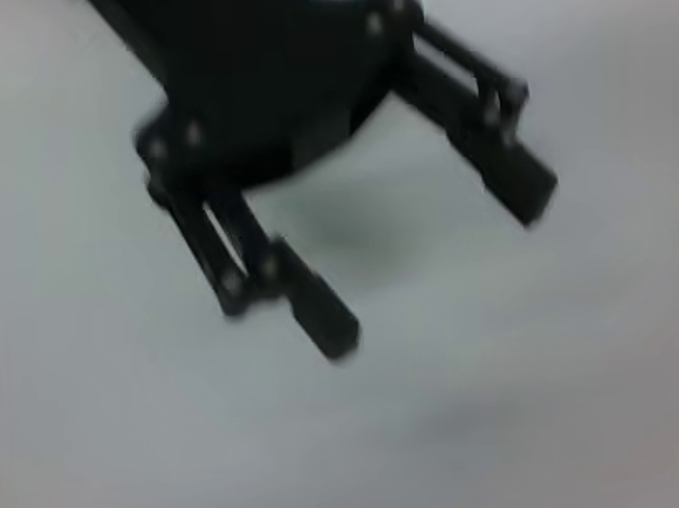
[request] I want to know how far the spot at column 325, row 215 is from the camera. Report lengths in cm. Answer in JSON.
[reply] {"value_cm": 36.6}
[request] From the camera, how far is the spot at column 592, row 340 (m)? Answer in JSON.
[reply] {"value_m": 0.318}
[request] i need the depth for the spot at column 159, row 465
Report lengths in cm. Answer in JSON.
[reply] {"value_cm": 32.8}
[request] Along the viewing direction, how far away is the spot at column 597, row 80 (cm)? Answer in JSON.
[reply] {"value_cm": 37.0}
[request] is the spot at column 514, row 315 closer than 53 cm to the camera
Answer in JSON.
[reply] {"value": true}
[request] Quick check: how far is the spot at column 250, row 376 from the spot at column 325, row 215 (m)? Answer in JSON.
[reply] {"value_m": 0.067}
